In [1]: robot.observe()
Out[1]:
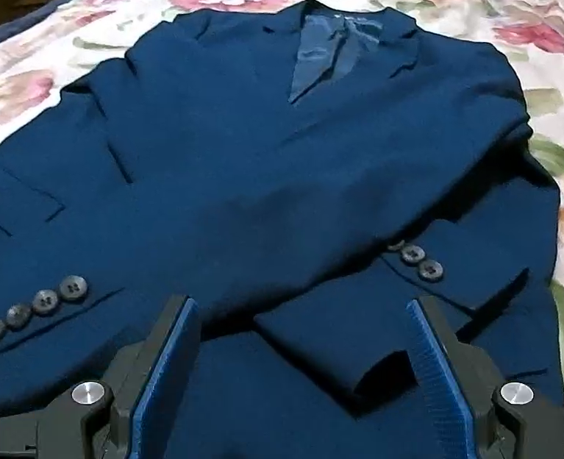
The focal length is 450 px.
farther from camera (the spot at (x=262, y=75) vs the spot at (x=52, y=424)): The spot at (x=262, y=75)
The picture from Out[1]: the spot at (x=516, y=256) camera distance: 8 inches
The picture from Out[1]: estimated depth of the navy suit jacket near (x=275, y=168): 9 inches
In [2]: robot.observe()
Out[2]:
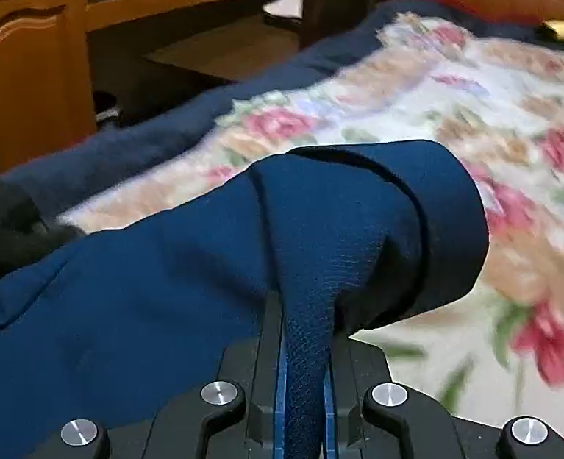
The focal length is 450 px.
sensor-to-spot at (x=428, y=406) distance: 3 inches
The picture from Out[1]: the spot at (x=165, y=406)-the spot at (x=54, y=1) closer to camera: The spot at (x=165, y=406)
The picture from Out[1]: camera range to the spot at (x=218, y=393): 6 inches
